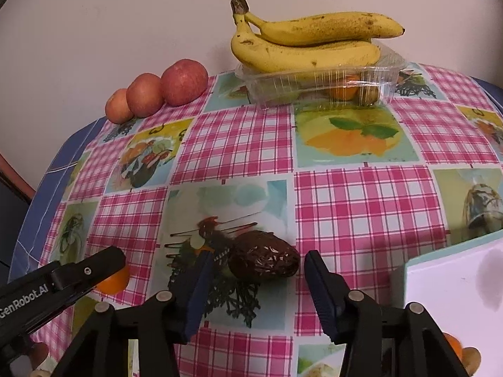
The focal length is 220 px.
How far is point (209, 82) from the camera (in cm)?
32.4
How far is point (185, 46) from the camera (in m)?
0.292
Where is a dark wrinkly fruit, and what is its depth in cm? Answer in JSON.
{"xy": [261, 257], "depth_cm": 12.2}
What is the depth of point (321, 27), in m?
0.169
